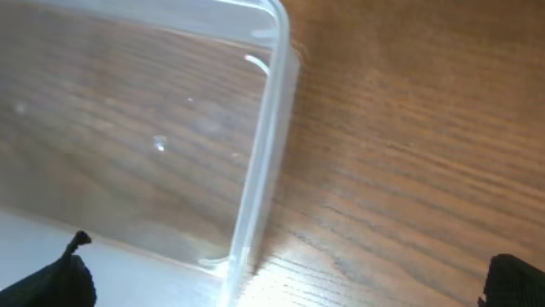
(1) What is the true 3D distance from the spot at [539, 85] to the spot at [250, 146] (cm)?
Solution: 18.3 cm
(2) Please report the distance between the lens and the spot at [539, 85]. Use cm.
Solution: 24.4 cm
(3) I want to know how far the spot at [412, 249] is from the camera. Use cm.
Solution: 26.6 cm
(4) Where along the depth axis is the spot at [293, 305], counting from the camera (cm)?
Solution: 28.6 cm
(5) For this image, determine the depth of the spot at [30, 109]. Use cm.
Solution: 32.7 cm
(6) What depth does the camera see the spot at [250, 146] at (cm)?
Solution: 28.7 cm
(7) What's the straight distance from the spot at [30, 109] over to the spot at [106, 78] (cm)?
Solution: 6.9 cm
